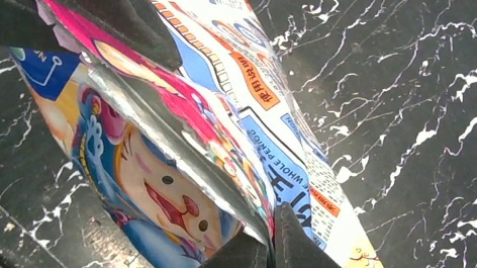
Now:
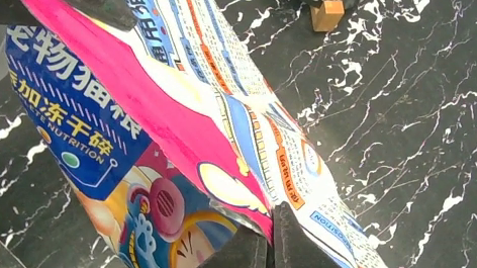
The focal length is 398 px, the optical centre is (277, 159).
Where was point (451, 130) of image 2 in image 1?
[428, 63]
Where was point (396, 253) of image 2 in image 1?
[367, 185]
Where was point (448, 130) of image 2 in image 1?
[425, 63]
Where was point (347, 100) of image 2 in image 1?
[321, 28]
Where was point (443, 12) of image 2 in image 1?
out of view
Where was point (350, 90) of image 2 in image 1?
[325, 18]
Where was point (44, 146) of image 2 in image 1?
[0, 70]
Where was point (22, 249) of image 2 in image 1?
out of view
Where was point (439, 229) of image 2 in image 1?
[411, 162]
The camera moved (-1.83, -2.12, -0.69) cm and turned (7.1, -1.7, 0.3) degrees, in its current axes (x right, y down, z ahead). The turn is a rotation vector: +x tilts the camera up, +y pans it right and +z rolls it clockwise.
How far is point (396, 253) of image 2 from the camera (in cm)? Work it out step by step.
Same point in image 1: (367, 185)
Lens distortion: small
With the camera's turn undone = (367, 185) rotated by (-7.1, 1.7, -0.3) degrees = (381, 235)
Shift in y = 235 - 253 = -18 px
Pixels from centre = 235 - 159 = 76 px
Depth = (focal length * move down - pixels from centre * move ahead) / shift = (398 * (-2.12) - 76 * (-0.69)) / (-18) = (-843.76 - (-52.44)) / (-18) = -791.32 / (-18) = 44.0 cm
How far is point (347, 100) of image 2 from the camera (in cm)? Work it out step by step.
Same point in image 1: (321, 28)
Lens distortion: small
With the camera's turn undone = (321, 28) rotated by (-7.1, 1.7, -0.3) degrees = (331, 80)
Shift in y = 80 - 100 = -20 px
Pixels from centre = 80 - 159 = -79 px
Depth = (focal length * move down - pixels from centre * move ahead) / shift = (398 * (-2.12) - (-79) * (-0.69)) / (-20) = (-843.76 - 54.51) / (-20) = -898.27 / (-20) = 44.9 cm
